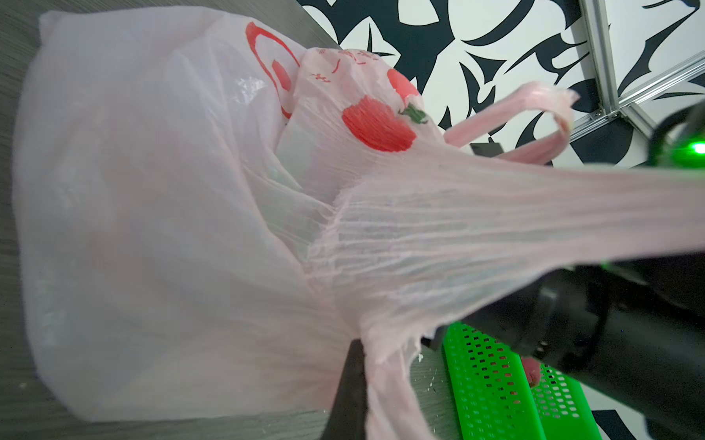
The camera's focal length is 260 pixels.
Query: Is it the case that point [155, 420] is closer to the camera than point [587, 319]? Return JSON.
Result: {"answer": false}
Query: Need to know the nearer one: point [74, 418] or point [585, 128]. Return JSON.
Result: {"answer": "point [74, 418]"}
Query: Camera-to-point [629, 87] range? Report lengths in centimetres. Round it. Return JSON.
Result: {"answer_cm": 69}
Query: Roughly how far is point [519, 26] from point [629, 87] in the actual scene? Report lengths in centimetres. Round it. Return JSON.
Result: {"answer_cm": 42}
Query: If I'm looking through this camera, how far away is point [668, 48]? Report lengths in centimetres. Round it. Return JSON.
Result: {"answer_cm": 60}
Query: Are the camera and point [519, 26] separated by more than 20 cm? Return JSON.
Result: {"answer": true}
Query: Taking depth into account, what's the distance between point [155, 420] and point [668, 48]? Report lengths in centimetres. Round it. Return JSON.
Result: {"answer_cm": 111}
